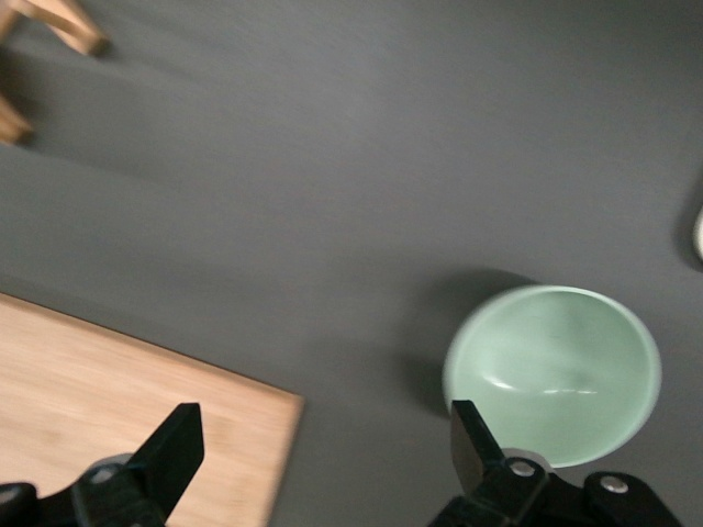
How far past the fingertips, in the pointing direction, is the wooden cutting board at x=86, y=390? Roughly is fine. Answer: It's 21 cm.
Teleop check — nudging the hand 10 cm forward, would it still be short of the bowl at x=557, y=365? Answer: Yes.
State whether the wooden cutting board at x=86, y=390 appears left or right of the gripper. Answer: Hmm, left.
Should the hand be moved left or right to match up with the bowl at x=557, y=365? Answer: Easy: right.
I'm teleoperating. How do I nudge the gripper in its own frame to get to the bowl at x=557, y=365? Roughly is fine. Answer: It's 17 cm right, 3 cm down and 16 cm forward in the gripper's frame.
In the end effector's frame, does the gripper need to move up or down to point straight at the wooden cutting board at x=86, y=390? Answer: It's down in the gripper's frame.
